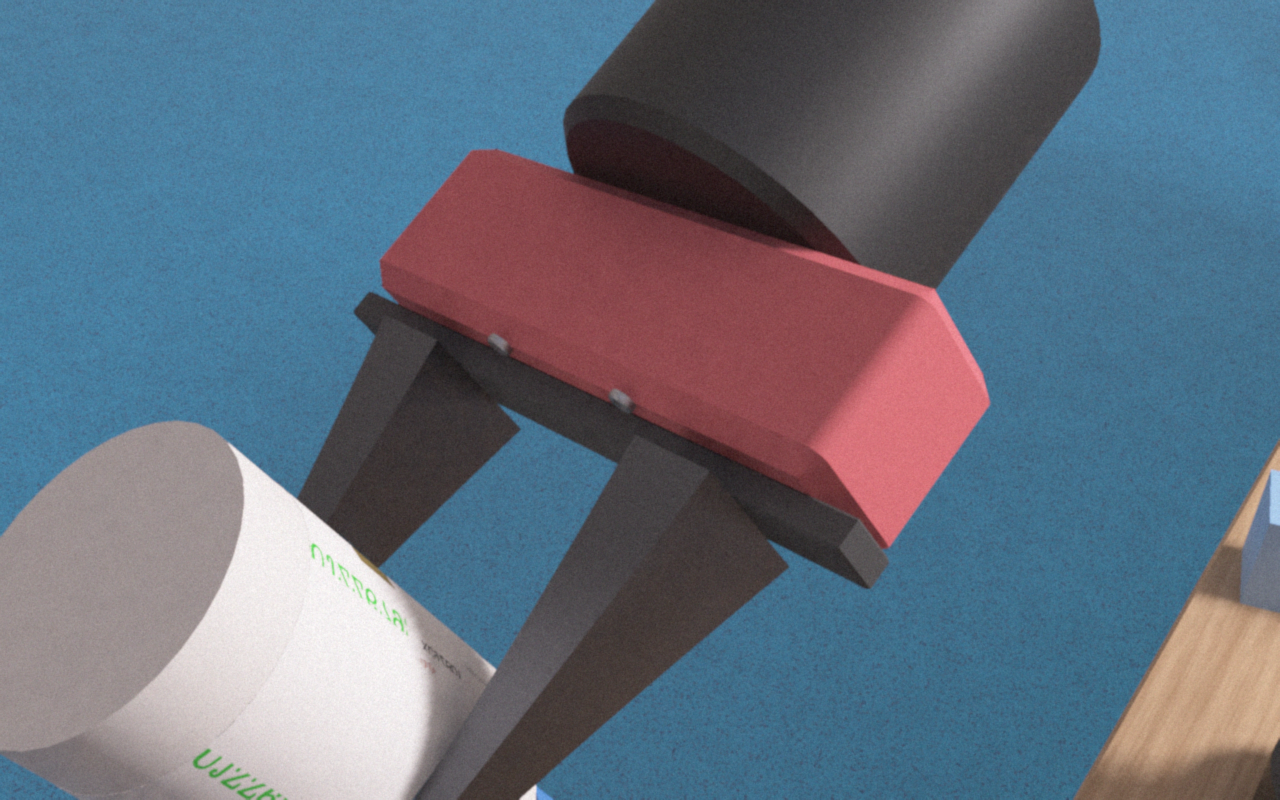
For this image, determine the depth of the spot at pixel (857,356). Use a full sentence.
Answer: Seen from the camera, the spot at pixel (857,356) lies at a depth of 24.5 cm.
please estimate depth for the spot at pixel (1279,499)
Use a full sentence.
Answer: The distance from the camera to the spot at pixel (1279,499) comes out to 67.1 cm.
What is the distance between the camera and the spot at pixel (1242,347)? Use a full sentence.
Answer: The estimated depth of the spot at pixel (1242,347) from the camera is 255.1 cm.
What's the distance from my viewpoint to the spot at pixel (291,160)? Use a full sentence.
Answer: Seen from the camera, the spot at pixel (291,160) lies at a depth of 287.7 cm.
Depth reading at the spot at pixel (742,525)? Use a full sentence.
Answer: Seen from the camera, the spot at pixel (742,525) lies at a depth of 25.5 cm.
Please tell me the depth of the spot at pixel (747,400) as seen from the camera. Use a full sentence.
Answer: The estimated depth of the spot at pixel (747,400) from the camera is 25.0 cm.
